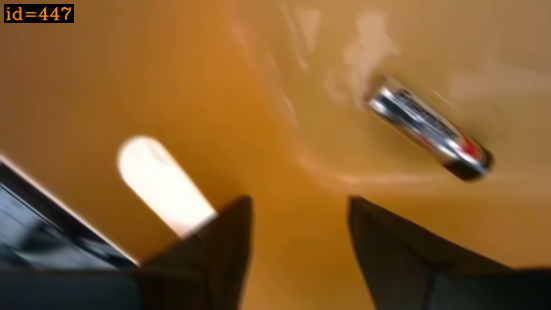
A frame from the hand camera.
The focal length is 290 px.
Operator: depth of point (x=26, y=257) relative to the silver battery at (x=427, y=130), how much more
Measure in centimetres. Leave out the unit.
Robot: 21.5
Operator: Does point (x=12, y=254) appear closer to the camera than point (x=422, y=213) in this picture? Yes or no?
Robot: No.
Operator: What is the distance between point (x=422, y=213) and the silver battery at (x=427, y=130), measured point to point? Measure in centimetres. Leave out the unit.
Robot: 4.4
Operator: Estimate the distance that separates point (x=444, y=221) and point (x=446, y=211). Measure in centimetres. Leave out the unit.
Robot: 0.5
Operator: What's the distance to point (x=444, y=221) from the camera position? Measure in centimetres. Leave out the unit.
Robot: 12.4
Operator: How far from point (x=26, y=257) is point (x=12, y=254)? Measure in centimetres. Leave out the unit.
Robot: 1.4
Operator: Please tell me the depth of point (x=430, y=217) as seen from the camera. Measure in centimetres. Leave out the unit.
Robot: 12.7
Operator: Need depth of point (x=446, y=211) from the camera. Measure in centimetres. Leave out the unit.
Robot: 12.7
